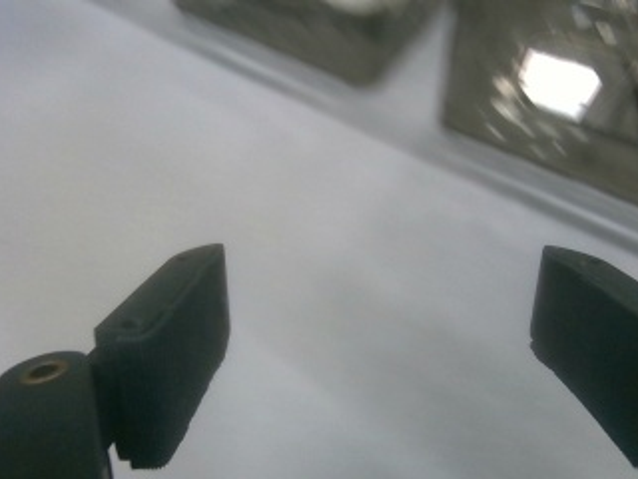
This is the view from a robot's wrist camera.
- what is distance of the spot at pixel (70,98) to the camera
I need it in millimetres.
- 247 millimetres or so.
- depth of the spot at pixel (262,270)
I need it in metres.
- Approximately 0.18 metres.
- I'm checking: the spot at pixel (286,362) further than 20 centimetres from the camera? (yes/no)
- no
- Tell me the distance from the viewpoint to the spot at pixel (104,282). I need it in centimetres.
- 19 centimetres or so.
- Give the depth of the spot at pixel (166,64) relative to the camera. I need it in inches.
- Estimated at 10 inches.
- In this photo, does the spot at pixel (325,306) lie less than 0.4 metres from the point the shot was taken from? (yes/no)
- yes
